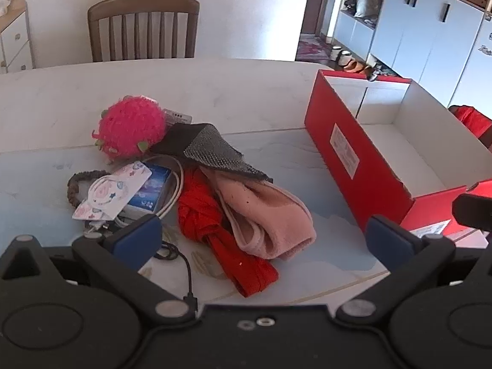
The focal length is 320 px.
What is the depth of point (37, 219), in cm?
30.4
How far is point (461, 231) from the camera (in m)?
0.384
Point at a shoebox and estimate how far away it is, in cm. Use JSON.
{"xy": [399, 157], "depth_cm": 51.3}
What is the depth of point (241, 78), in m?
0.657
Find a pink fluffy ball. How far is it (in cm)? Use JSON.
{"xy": [132, 125], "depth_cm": 36.4}
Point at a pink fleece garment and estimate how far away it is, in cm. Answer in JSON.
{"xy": [272, 225], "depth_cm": 28.2}
